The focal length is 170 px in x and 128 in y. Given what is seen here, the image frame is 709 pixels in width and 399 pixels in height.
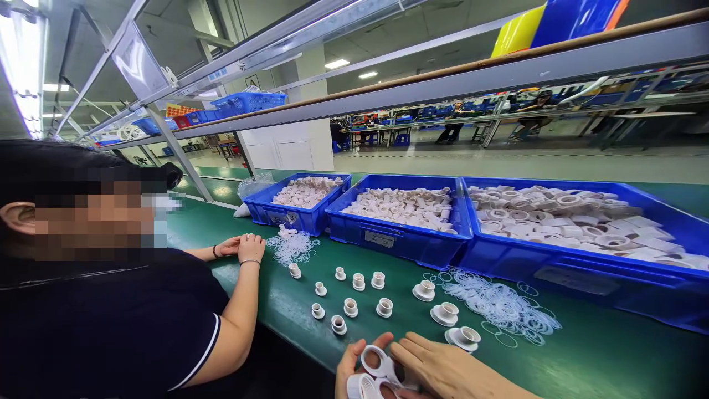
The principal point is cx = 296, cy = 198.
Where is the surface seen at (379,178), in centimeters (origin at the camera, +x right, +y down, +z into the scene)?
(42.6, -13.6, 88.7)

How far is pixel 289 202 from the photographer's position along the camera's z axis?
857mm

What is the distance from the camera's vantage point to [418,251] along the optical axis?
0.47 m

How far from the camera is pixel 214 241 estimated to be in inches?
30.89

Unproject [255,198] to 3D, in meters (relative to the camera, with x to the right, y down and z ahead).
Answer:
(-0.188, 0.000, 0.798)

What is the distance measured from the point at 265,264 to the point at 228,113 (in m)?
0.84

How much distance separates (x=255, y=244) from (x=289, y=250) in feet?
0.44

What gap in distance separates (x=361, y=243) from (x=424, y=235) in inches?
7.98

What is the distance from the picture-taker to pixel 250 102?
68.3cm

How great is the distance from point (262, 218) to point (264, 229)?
108mm

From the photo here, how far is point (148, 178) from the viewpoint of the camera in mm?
373

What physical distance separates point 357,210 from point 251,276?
17.63 inches

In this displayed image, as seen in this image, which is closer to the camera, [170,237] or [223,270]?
[223,270]

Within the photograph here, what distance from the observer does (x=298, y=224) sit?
2.275 ft

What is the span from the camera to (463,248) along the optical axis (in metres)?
0.44

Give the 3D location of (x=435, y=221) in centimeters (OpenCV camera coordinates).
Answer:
(42.4, 9.4, 52.6)

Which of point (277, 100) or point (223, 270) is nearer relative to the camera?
point (223, 270)

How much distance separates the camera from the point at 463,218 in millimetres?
458

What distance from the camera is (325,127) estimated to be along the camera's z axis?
2.33m

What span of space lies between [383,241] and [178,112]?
1147 millimetres
